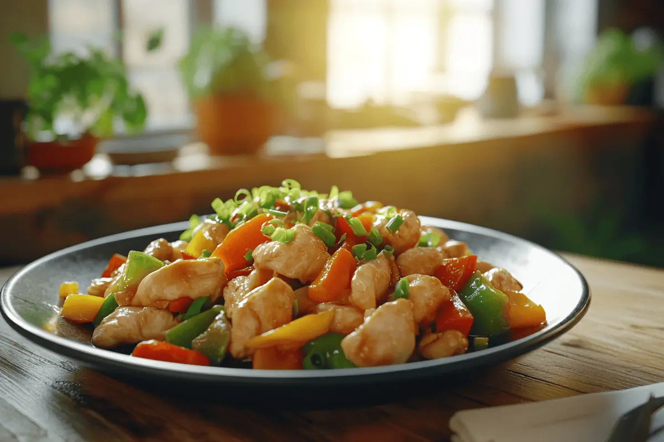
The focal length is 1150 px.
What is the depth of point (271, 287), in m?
0.547
